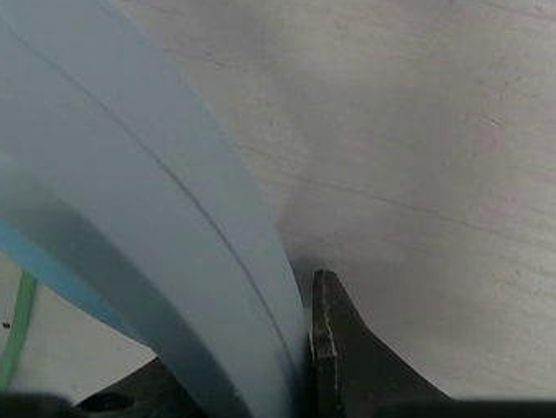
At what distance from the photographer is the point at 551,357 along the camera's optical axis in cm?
14.0

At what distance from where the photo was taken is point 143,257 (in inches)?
2.72

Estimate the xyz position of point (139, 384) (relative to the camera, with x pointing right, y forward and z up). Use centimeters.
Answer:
(-1.9, 9.1, -2.4)

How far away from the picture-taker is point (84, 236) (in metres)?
0.07

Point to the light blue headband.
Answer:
[109, 190]

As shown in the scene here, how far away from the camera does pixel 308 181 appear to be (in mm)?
141

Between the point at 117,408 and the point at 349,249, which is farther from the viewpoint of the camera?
the point at 349,249

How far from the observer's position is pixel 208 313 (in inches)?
2.99

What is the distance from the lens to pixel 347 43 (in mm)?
127

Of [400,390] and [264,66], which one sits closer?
[400,390]

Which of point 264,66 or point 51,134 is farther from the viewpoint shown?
point 264,66

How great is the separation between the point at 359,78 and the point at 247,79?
2.4 centimetres

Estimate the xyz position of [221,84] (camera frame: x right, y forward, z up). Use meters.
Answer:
(-0.012, 0.138, 0.026)

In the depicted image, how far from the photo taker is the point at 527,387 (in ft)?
0.47

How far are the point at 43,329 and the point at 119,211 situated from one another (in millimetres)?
123

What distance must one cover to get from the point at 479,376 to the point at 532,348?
0.01m

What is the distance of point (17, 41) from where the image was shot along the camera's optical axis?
7.0cm

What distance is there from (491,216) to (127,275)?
88mm
